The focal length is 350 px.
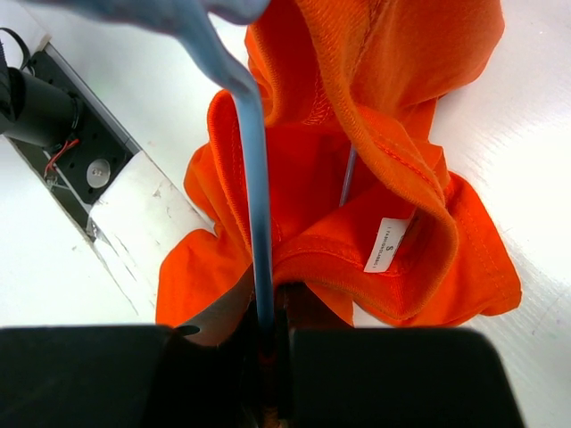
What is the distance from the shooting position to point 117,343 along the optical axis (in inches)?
1.29

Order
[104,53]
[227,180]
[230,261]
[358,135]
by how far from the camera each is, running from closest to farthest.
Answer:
[358,135] < [227,180] < [230,261] < [104,53]

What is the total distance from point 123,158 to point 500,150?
326mm

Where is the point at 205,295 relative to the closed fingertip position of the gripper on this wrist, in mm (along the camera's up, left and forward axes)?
(-43, 59, 126)

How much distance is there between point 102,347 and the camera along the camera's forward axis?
3.3 centimetres

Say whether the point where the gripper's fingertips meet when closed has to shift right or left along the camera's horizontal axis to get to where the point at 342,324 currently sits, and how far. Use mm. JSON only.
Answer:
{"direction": "right", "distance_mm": 17}

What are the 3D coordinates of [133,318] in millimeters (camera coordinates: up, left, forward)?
(-98, 147, 335)

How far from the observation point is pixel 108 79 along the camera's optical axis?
37.0 cm

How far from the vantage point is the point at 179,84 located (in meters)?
0.338

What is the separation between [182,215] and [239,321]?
25.4cm

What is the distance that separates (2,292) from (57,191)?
0.137m

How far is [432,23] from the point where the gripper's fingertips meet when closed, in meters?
0.126

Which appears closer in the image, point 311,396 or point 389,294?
point 311,396

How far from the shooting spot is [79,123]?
14.25 inches

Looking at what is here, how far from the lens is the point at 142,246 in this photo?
12.97 inches

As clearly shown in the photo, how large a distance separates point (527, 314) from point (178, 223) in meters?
0.277

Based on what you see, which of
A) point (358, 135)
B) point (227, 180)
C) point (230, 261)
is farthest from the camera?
point (230, 261)

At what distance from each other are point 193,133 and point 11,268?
0.919 ft

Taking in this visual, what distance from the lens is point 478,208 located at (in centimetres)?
22.7

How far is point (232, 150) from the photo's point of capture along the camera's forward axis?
141 mm

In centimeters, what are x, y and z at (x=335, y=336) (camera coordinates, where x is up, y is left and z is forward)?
(-1.1, -0.5, 3.3)

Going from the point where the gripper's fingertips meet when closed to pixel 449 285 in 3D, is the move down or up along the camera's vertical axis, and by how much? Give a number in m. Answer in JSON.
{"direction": "down", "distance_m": 0.025}

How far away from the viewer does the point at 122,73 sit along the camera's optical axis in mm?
364

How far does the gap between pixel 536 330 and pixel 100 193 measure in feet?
1.259

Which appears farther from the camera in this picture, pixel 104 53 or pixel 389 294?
pixel 104 53

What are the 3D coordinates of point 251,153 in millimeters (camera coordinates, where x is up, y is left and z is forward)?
(15, 8, 82)

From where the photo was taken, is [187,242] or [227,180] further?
[187,242]
